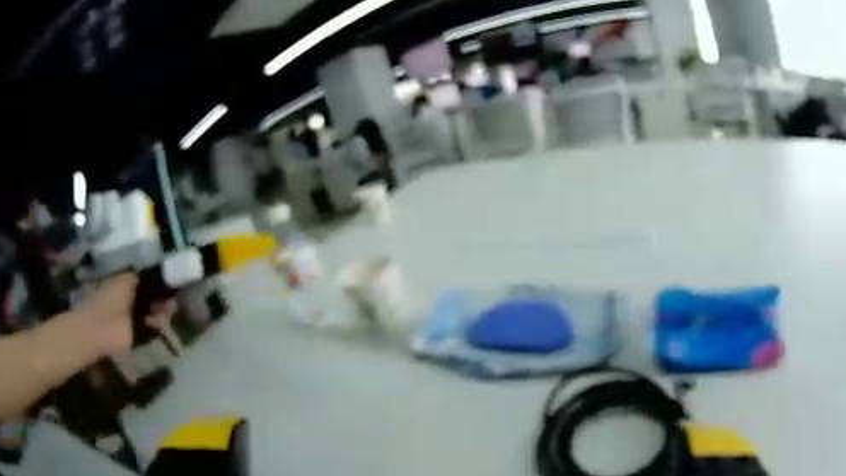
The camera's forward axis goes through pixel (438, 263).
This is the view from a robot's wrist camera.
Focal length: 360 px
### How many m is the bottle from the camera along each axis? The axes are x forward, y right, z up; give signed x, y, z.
(0.461, -0.203, -0.015)

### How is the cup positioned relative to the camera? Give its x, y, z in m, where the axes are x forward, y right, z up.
(0.397, -0.082, -0.027)

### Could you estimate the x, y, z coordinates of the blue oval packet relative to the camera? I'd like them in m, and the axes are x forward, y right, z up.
(0.353, 0.067, -0.062)

